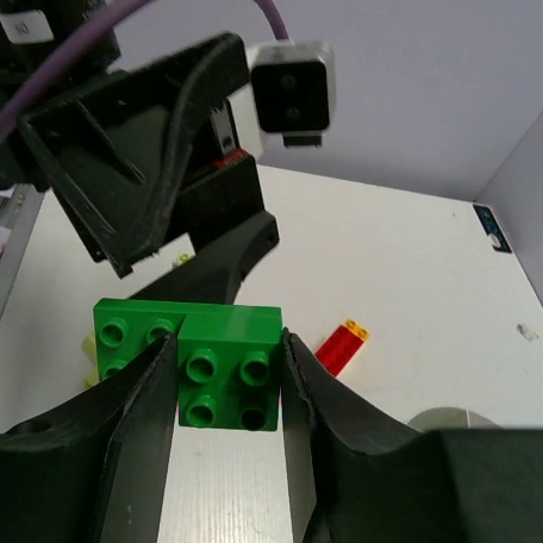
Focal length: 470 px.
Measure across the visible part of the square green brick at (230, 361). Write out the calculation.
Real size ≈ 3.9 cm
Opposite edges: (230, 306), (230, 428)
Size in pixels = 428 - 306 = 122 px
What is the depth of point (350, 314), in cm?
57.6
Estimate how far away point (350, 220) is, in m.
0.69
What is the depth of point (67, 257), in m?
0.53
